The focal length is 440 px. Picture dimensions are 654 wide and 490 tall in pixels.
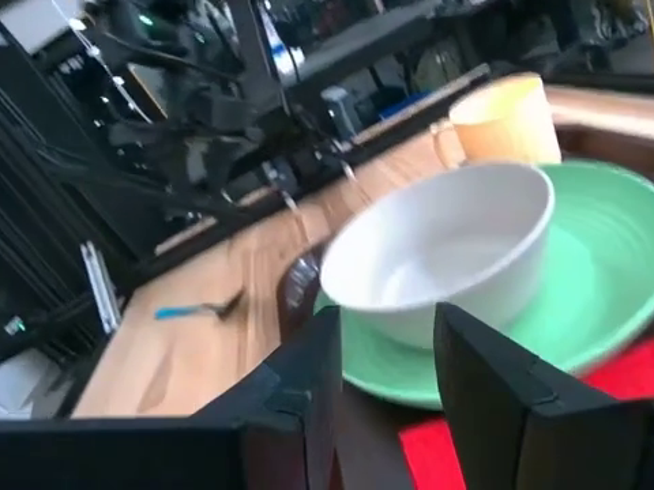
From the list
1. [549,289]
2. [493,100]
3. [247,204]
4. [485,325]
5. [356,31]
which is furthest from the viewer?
[356,31]

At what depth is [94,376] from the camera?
57.2 centimetres

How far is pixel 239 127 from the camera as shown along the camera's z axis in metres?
0.518

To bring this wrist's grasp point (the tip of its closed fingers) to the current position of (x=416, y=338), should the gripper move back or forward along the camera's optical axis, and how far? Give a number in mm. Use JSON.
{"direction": "forward", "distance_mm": 171}

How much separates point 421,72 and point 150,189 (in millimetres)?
3199

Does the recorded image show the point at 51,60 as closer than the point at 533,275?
No

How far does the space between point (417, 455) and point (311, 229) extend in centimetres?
42.2

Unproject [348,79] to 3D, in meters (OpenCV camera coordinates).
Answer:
(0.047, -0.358, 0.955)

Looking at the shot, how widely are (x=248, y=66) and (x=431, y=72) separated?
3.202 metres

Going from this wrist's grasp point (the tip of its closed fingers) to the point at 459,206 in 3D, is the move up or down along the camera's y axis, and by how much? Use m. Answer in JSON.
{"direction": "up", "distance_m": 0.052}

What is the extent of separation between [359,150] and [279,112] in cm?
15.1

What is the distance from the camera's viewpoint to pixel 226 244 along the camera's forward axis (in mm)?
739

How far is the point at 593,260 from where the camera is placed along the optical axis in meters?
0.300

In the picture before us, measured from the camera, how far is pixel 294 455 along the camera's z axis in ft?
0.174

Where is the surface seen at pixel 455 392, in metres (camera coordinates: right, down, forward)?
(0.025, 0.029, 0.085)

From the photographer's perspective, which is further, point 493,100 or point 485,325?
point 493,100

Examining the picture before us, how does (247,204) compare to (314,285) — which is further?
(247,204)

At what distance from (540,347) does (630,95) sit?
0.394 m

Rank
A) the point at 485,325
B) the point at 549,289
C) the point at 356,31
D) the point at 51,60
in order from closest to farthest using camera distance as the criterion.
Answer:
1. the point at 485,325
2. the point at 549,289
3. the point at 356,31
4. the point at 51,60

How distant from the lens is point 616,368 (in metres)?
0.225

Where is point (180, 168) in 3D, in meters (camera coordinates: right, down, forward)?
(-0.173, -0.091, 0.530)

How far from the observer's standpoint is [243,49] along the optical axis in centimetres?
54.7

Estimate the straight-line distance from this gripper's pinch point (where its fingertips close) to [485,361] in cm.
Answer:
3.9

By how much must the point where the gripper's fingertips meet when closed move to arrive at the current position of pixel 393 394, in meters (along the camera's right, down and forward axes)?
(0.023, 0.065, 0.140)

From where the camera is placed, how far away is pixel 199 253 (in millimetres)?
767

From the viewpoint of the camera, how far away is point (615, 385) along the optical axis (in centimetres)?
21.7

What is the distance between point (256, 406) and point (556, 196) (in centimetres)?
36.8
